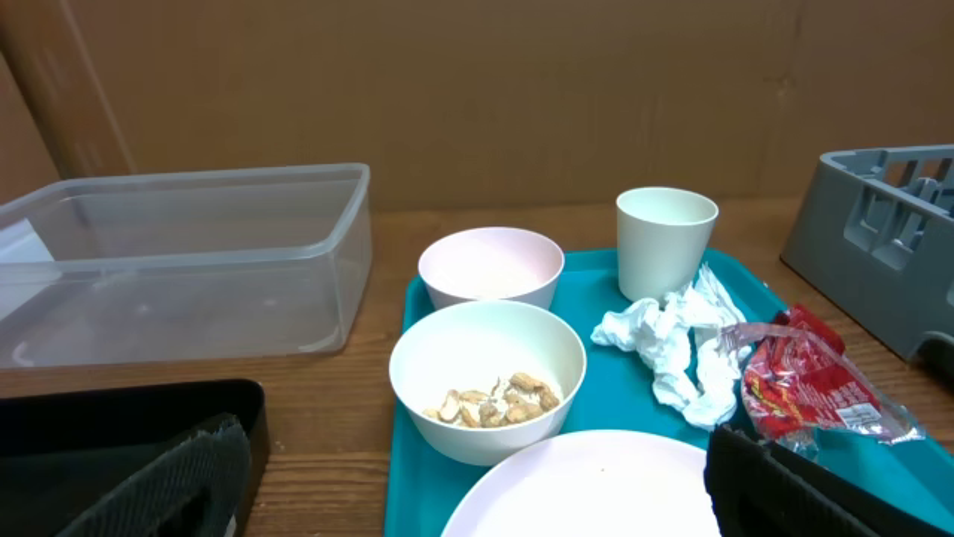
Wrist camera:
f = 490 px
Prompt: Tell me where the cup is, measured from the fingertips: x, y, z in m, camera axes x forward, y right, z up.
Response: [0.266, 0.139, 0.044]

